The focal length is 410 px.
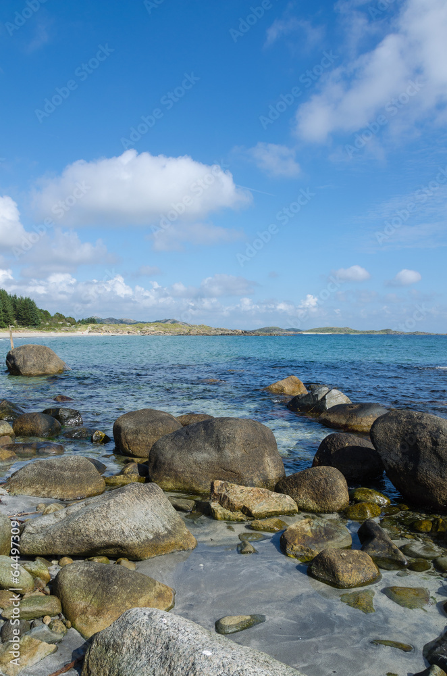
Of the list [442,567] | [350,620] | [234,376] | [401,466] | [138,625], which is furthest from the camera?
[234,376]

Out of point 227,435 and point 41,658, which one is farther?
point 227,435

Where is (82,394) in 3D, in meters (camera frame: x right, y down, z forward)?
(-6.35, 2.53, 18.36)

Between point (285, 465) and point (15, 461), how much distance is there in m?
5.98

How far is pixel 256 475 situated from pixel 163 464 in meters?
1.74

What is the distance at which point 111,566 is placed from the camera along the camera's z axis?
4223mm

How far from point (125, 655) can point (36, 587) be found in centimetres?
175

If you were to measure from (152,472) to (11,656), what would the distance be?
449 cm

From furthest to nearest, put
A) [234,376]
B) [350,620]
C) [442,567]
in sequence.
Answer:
[234,376], [442,567], [350,620]

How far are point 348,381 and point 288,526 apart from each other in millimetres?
18254

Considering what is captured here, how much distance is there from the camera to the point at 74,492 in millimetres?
7066

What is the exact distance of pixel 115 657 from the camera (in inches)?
120

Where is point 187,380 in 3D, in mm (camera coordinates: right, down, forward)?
(-1997, 2370, 22594)

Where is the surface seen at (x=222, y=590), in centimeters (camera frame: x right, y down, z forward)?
(-1, 273, 443)

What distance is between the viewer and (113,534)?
4.94 meters

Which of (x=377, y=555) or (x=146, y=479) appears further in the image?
(x=146, y=479)

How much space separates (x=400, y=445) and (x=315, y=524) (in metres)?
2.53

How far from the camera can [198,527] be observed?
600 cm

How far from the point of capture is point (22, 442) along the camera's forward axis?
34.7 feet

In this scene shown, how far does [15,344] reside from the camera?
208 ft

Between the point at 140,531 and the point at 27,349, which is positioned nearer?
the point at 140,531

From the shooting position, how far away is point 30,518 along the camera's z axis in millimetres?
6020

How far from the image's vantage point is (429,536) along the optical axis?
5883 mm
